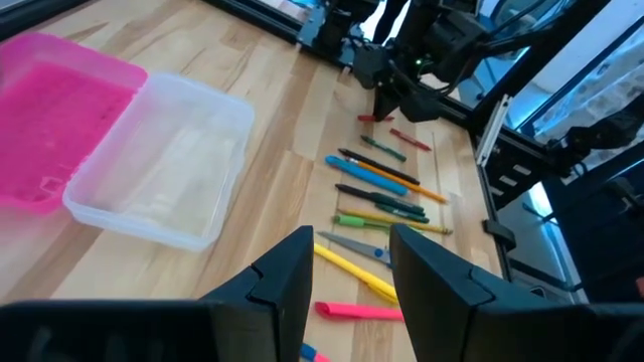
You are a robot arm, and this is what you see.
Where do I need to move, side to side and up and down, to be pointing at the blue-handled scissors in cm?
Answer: right 5.7cm; down 16.5cm
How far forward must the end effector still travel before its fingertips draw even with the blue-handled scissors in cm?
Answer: approx. 25.5cm
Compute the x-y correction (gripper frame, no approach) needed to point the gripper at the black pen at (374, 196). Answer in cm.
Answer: right 6.1cm; down 12.1cm
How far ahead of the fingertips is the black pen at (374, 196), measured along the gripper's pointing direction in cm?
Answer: approx. 33.8cm
